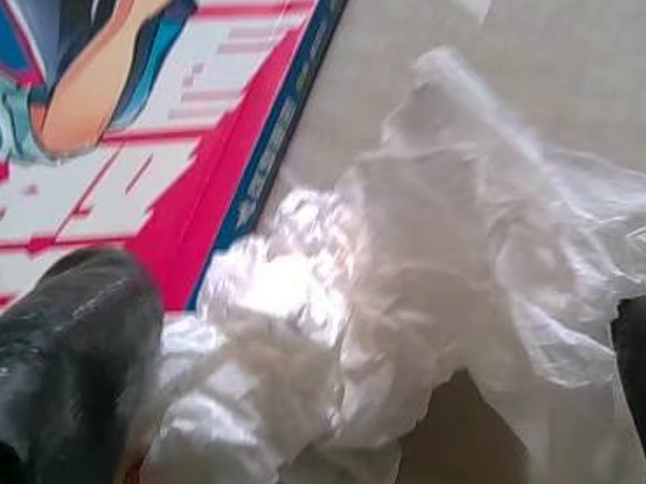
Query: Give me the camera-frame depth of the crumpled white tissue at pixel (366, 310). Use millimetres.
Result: About 98 millimetres.
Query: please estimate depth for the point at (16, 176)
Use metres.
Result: About 0.130 metres.
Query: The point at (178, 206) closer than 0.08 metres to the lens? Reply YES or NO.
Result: NO.
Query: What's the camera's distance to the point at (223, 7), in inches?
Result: About 5.7 inches.
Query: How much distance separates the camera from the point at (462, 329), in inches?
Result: About 3.7 inches.
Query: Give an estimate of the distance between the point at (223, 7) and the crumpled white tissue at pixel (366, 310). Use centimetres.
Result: About 7.8 centimetres.
